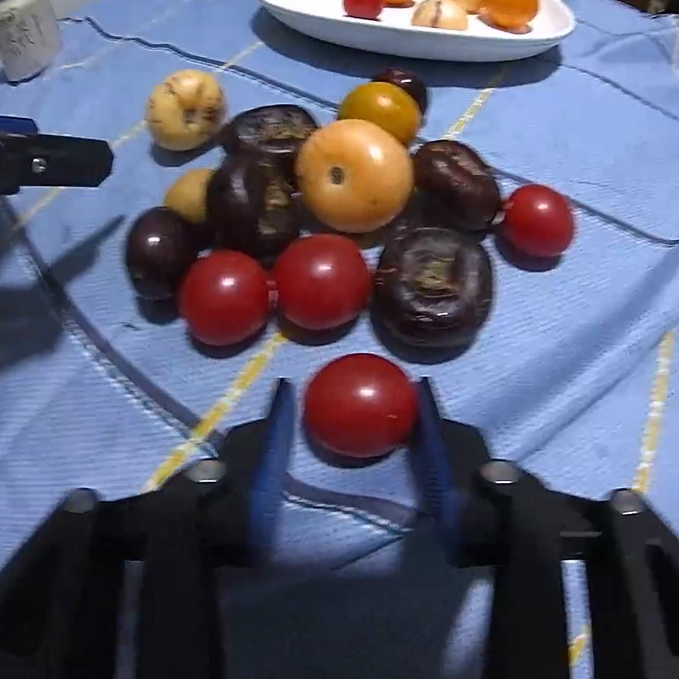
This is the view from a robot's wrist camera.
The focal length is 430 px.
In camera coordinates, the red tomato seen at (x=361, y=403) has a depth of 106 mm.
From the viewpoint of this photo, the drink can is 260 mm away.
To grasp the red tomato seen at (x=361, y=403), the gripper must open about 30 mm.
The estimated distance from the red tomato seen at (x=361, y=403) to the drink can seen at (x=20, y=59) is 411 mm.
